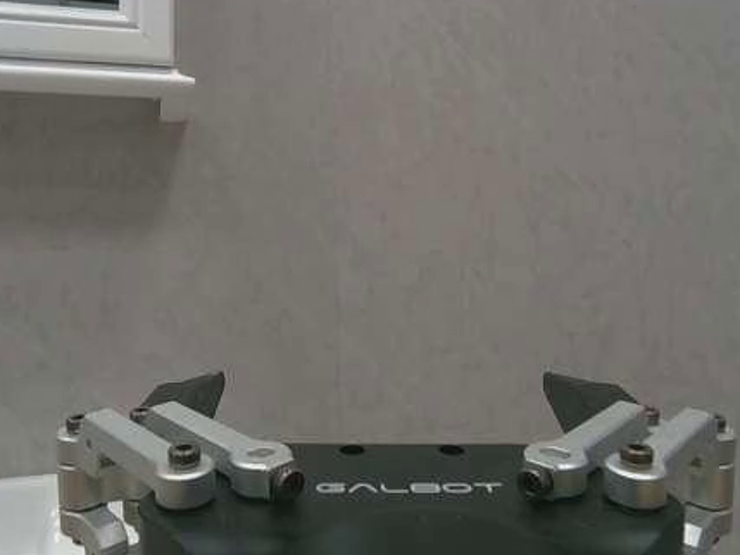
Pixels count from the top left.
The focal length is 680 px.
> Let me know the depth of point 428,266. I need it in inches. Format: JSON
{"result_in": 31.5}
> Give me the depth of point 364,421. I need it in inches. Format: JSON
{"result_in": 30.4}
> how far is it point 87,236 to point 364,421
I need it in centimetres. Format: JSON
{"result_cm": 36.0}
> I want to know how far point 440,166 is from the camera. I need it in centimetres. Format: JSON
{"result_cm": 80.7}
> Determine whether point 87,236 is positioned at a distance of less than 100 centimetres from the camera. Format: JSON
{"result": true}
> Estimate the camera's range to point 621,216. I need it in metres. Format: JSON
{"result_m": 0.886}
